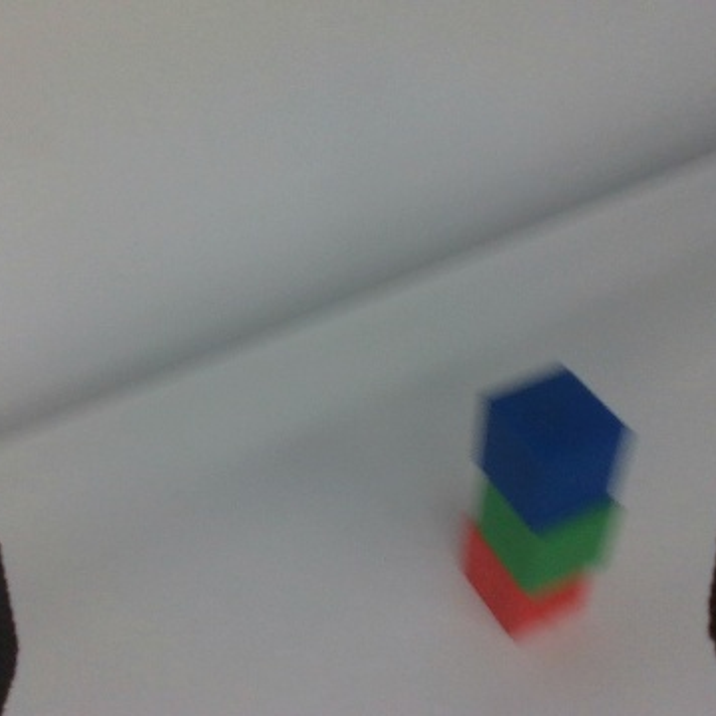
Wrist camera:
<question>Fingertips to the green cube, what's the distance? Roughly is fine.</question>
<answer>354 millimeters.</answer>
